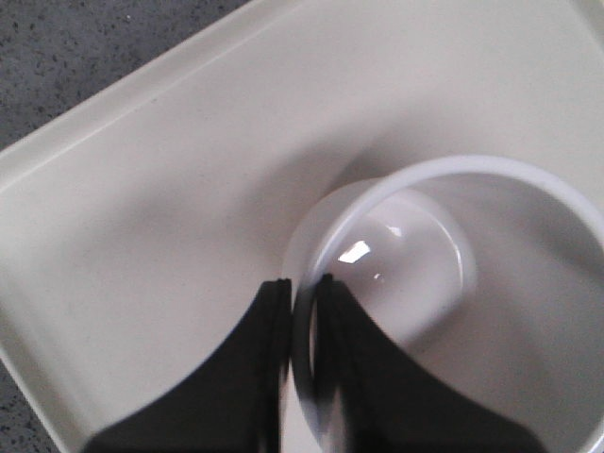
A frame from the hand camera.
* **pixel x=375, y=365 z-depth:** 0.078 metres
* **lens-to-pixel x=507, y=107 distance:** 0.218 metres
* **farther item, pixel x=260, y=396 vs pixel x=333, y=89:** pixel x=333, y=89
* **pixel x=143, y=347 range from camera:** 0.198 metres
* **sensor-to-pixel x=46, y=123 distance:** 0.204 metres
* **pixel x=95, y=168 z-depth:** 0.202 metres
